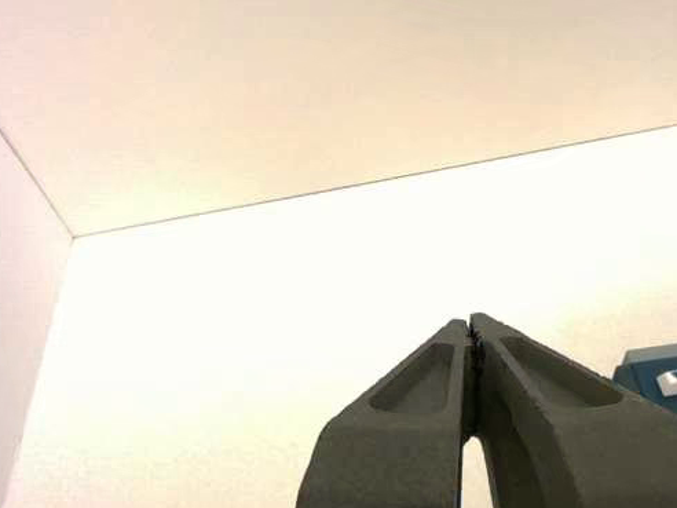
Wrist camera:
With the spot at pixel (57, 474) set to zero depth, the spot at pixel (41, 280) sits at 111 mm.
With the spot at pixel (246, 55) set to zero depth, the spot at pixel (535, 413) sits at -472 mm.
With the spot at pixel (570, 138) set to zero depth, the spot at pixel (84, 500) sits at -155 mm.
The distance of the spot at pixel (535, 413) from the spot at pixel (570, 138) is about 635 mm.
